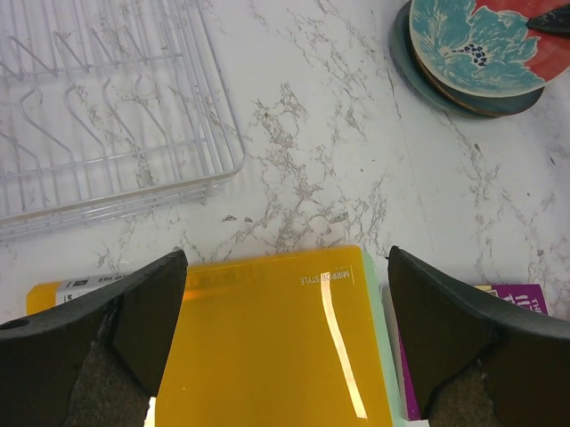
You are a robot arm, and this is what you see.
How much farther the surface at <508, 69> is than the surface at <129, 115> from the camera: 2.5in.
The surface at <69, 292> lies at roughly 12.1in from the camera.
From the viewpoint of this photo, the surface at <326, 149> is 16.9in away.
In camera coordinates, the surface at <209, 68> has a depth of 16.8in.
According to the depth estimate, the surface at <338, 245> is 15.6in from the camera.
